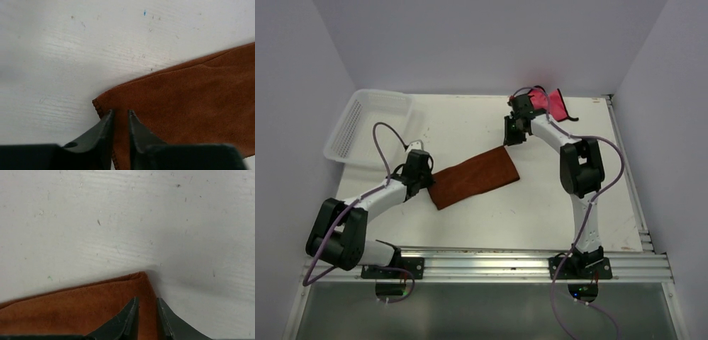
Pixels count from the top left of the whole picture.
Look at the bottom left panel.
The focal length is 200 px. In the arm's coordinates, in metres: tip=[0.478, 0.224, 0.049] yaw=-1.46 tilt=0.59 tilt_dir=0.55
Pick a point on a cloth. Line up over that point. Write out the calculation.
Cloth: at (59, 310)
Spot straight below the gripper: (157, 285)
Error right in the image ≈ -0.108 m
Error up in the image ≈ -0.038 m
Image right, in the arm's axes = (cos(yaw), sin(yaw)) = (cos(-1.46), sin(-1.46)) = (0.111, -0.994)
Image up, in the arm's axes = (-sin(yaw), cos(yaw)) = (0.994, 0.111)
Move = error right · image right + error up · image up = -0.108 · (0.111, -0.994) + (-0.038) · (0.994, 0.111) = (-0.050, 0.103) m
New position = tip + move = (0.478, 0.224) + (-0.050, 0.103) = (0.428, 0.327) m
Distance to move = √((-0.050)² + 0.103²) = 0.114 m
Lined up to begin with (within 0.02 m)? 0.114 ≥ 0.02, so no
